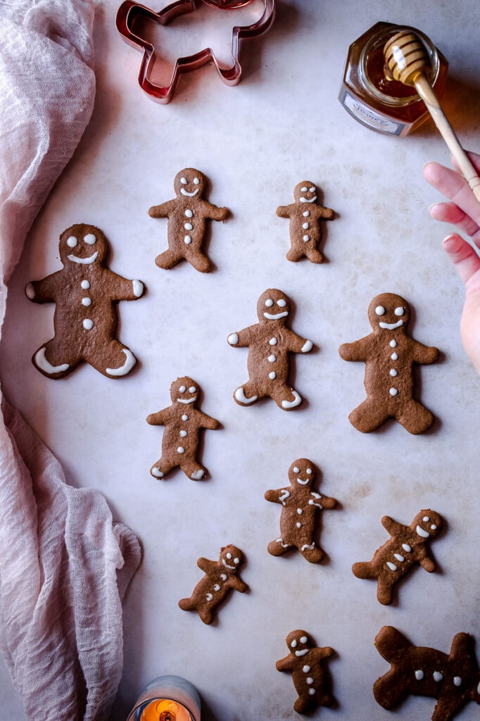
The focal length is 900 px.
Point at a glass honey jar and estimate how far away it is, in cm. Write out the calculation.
Position in the image: (381, 86)
Opposite edges: (378, 22), (393, 135)
Size in the image = √((393 - 378)² + (135 - 22)²) = 114 px
Physical size ≈ 7.9 cm
Distance = focal length × physical size / size in the image = 900 × 7.9 / 114 = 62.4 cm
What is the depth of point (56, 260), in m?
0.684
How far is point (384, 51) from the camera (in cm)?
61.6
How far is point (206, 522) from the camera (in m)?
0.679
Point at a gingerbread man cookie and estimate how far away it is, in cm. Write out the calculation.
Position in the image: (84, 308)
Opposite edges: (83, 222), (84, 361)
Size in the image = √((84 - 83)² + (361 - 222)²) = 139 px
Physical size ≈ 10.4 cm
Distance = focal length × physical size / size in the image = 900 × 10.4 / 139 = 67.3 cm
